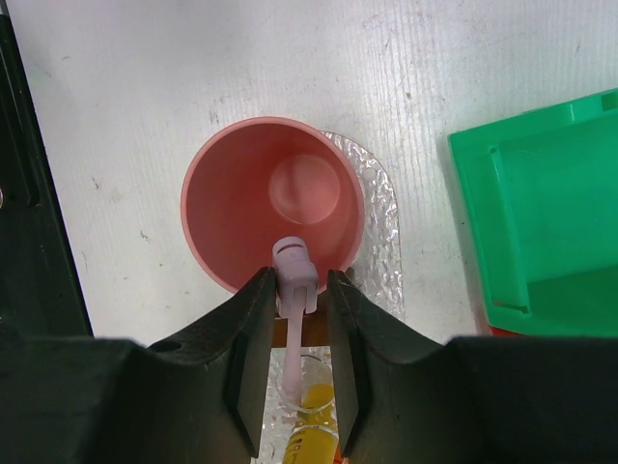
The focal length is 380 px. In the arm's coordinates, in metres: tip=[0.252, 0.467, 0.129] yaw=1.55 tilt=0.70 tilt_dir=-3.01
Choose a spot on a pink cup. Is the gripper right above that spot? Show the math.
Pink cup: at (268, 179)
Spot straight below the gripper: (299, 278)
Error right in the picture ≈ -0.037 m
Error up in the picture ≈ 0.033 m
Picture right, in the arm's axes = (cos(yaw), sin(yaw)) = (cos(1.55), sin(1.55)) = (0.021, 1.000)
Picture up, in the arm's axes = (-sin(yaw), cos(yaw)) = (-1.000, 0.021)
Move = error right × picture right + error up × picture up = -0.037 × (0.021, 1.000) + 0.033 × (-1.000, 0.021) = (-0.034, -0.036) m
Goal = tip + move = (0.252, 0.467) + (-0.034, -0.036) = (0.218, 0.431) m
Length of the move = √((-0.034)² + (-0.036)²) = 0.050 m
Lined up (within 0.02 m)? 0.050 ≥ 0.02, so no
